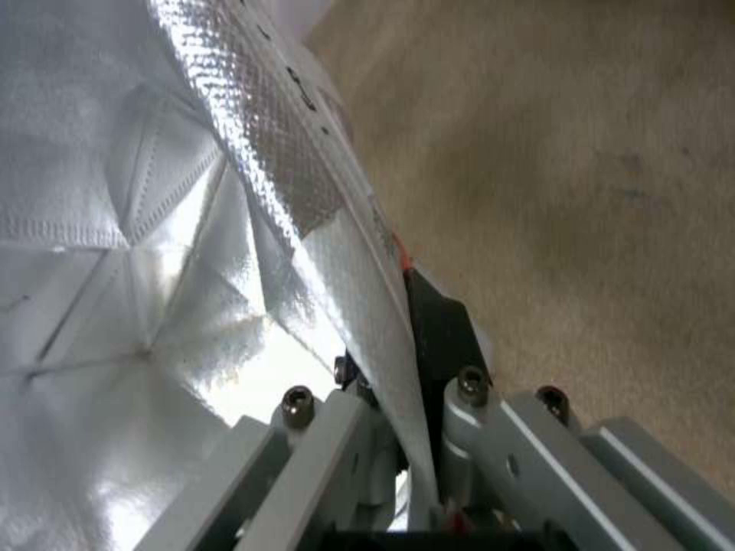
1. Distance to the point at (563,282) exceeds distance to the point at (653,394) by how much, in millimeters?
113
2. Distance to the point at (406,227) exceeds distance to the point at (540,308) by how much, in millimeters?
188
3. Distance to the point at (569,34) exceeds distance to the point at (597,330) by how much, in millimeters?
261
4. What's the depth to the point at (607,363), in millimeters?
528
